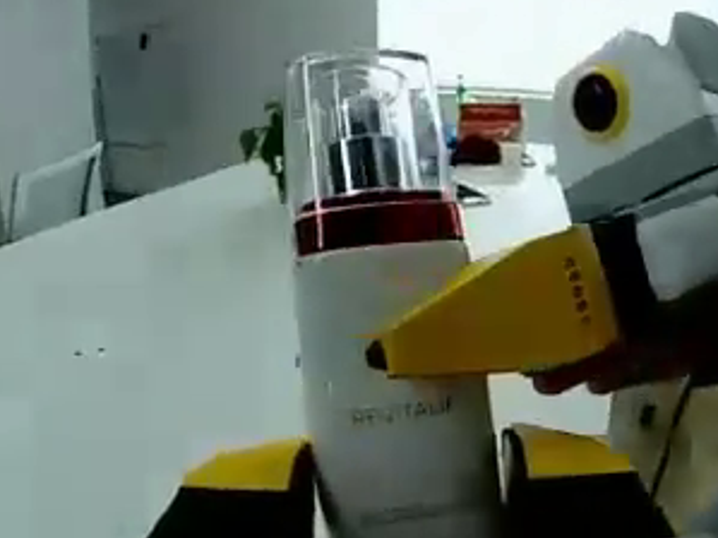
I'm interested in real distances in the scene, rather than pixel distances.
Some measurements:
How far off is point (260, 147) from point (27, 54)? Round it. Looks like 217 centimetres.
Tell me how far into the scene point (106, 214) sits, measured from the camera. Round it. Maybe 115 centimetres.
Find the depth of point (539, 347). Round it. I'd say 9 centimetres.
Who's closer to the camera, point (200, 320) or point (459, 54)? Pretty sure it's point (200, 320).
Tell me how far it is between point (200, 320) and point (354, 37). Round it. It comes to 219 centimetres.
